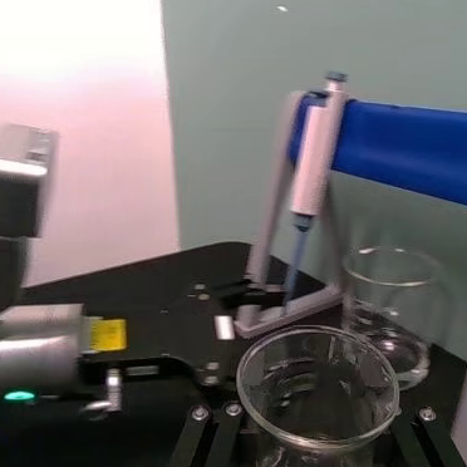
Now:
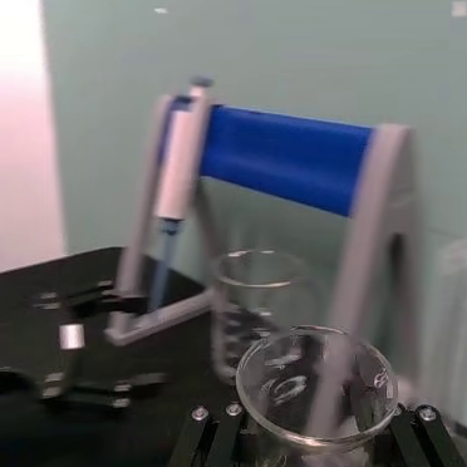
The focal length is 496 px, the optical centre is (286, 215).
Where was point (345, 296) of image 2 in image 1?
out of view
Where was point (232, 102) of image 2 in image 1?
[364, 97]
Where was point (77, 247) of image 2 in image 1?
[191, 242]
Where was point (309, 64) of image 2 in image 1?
[446, 55]
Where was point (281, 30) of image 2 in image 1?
[415, 21]
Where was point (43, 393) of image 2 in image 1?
[203, 381]
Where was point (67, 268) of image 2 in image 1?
[195, 260]
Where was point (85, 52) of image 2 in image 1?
[206, 53]
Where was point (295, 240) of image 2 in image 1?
[424, 238]
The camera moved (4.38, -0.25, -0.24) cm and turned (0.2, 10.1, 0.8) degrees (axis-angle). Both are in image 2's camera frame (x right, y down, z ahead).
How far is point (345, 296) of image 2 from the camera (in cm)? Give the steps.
Match in image 1: out of view, so can't triangulate
Depth by eye ≈ 35.8 cm
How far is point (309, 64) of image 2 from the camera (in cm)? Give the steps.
Match in image 1: (446, 55)
Lens distortion: small
Without the rotation = (446, 55) rotated by (-0.2, -10.1, -0.8) degrees = (352, 62)
Shift in x = 352 - 309 = 43 px
Pixels from centre = 352 - 286 = 66 px
Depth = (focal length · move right - pixels from centre · move ahead) / shift = (496 · 4.38 - 66 · (-0.24)) / 43 = (2172.48 - (-15.84)) / 43 = 2188.32 / 43 = 50.9 cm
